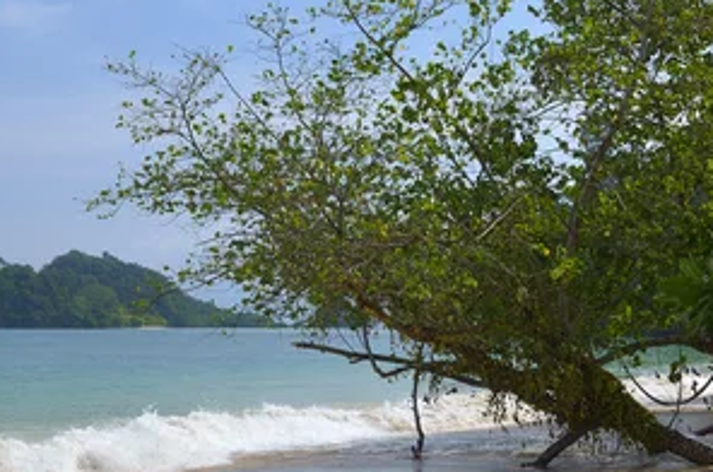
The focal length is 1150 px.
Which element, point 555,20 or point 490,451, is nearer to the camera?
point 555,20

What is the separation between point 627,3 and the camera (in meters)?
13.4

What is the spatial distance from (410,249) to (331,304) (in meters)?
1.29

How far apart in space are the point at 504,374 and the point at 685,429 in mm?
8694

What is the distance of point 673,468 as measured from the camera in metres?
15.0

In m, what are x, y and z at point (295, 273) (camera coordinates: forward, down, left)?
(13.29, 0.43, 0.71)

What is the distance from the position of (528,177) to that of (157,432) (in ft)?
38.8

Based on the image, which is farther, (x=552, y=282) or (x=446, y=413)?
(x=446, y=413)

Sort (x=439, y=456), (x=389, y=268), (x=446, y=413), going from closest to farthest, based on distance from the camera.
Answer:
(x=389, y=268) < (x=439, y=456) < (x=446, y=413)

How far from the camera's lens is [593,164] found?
13263 mm

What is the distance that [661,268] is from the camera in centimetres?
1318

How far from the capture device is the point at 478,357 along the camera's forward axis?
14386 mm

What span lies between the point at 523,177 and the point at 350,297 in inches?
97.7

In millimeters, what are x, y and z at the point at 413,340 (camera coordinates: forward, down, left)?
(14367, 1310, -701)

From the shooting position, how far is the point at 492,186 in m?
13.6

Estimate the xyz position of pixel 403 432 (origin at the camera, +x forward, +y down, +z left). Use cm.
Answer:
(2535, 434, -103)

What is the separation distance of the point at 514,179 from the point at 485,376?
2.57 meters

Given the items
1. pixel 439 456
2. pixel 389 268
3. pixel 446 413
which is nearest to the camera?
pixel 389 268

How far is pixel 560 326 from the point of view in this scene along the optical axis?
1369 centimetres

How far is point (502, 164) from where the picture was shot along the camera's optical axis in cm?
1360

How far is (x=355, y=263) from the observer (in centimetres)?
1287

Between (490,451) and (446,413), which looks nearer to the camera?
(490,451)

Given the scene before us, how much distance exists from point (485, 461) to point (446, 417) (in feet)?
33.4
